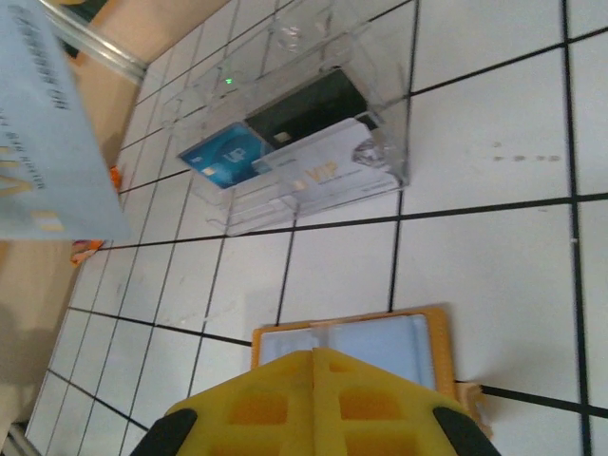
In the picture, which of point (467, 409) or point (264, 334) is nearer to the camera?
point (467, 409)

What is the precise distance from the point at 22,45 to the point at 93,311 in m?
0.550

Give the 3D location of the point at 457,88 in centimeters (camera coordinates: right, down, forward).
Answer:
(10.6, -9.9, 25.8)

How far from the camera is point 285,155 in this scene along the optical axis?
280 mm

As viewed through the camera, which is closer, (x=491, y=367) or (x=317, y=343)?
(x=491, y=367)

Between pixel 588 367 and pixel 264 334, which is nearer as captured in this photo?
pixel 588 367

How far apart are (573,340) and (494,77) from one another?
166 millimetres

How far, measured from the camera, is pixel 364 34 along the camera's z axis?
34.3 cm

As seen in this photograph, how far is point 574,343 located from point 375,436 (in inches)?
6.45

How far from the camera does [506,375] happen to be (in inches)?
7.34

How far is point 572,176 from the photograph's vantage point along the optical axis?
0.195 meters

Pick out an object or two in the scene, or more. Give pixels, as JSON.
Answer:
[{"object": "clear box", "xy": [294, 143]}]

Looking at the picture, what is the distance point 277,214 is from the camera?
340mm

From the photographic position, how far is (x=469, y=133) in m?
0.242

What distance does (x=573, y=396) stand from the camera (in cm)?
16.7

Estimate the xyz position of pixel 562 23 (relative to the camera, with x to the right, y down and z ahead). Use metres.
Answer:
(0.156, -0.126, 0.224)

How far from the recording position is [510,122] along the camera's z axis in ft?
0.742

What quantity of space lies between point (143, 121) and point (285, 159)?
0.502 metres
